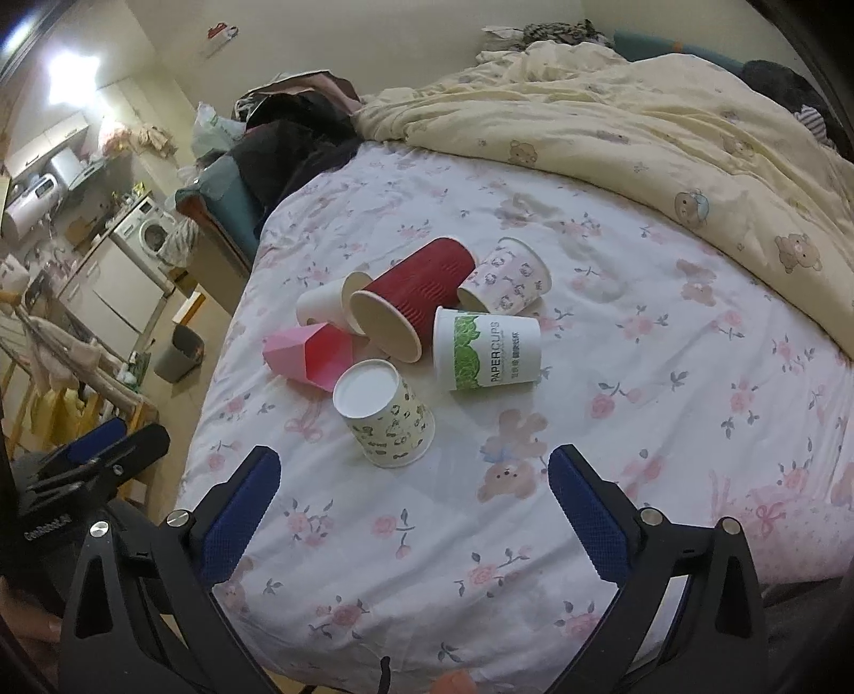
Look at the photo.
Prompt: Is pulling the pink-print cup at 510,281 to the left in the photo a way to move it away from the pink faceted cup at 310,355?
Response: no

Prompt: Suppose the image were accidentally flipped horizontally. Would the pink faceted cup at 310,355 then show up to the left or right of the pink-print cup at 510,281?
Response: right

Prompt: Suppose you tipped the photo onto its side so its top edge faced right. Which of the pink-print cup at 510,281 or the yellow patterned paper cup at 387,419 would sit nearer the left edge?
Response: the yellow patterned paper cup

